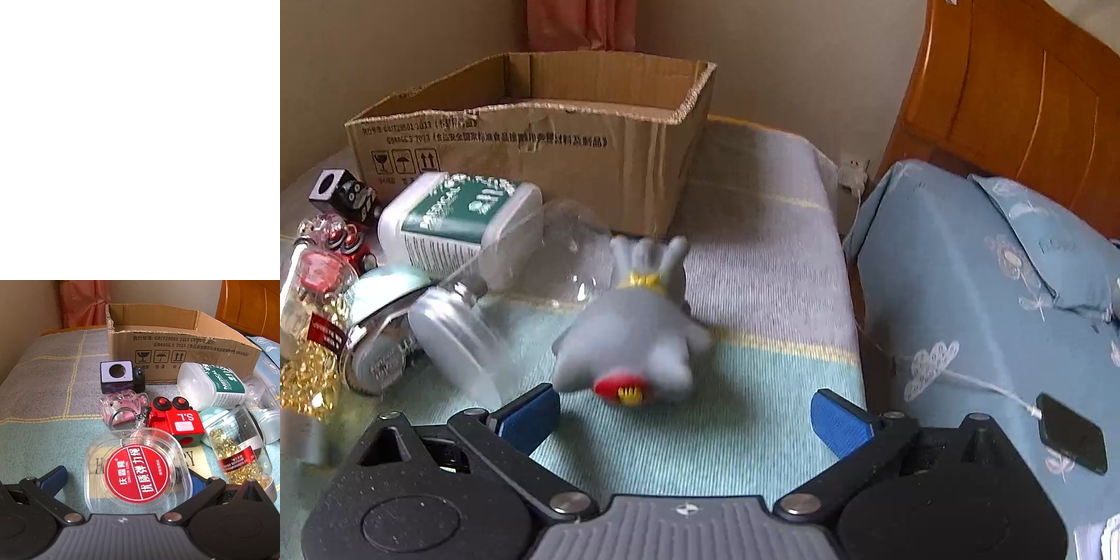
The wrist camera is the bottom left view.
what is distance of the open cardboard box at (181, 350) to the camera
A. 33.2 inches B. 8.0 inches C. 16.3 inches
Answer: B
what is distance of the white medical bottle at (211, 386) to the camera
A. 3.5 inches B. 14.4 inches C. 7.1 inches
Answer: C
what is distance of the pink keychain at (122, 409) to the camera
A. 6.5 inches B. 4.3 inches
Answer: A
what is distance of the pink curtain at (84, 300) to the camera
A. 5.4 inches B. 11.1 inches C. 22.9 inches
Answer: C
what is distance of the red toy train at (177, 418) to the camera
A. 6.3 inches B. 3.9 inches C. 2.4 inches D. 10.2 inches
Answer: A
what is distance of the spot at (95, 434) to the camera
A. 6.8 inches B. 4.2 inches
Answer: A
